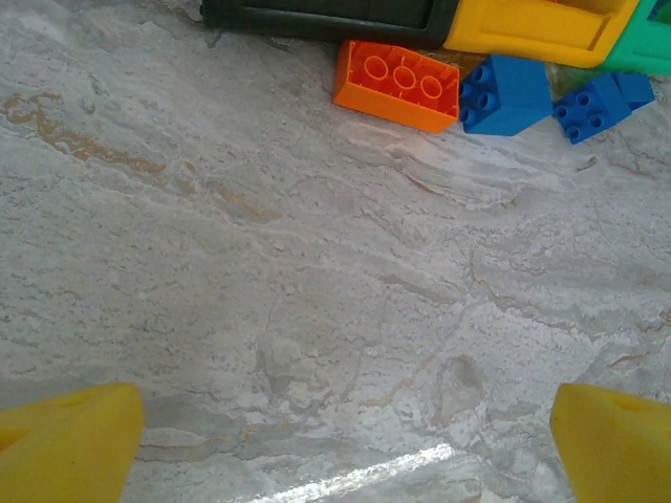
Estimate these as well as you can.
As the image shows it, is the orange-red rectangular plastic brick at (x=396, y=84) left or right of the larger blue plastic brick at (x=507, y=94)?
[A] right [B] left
B
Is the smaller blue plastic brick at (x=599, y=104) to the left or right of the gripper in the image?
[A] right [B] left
A
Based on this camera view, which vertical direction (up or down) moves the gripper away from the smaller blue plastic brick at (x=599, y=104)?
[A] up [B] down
B
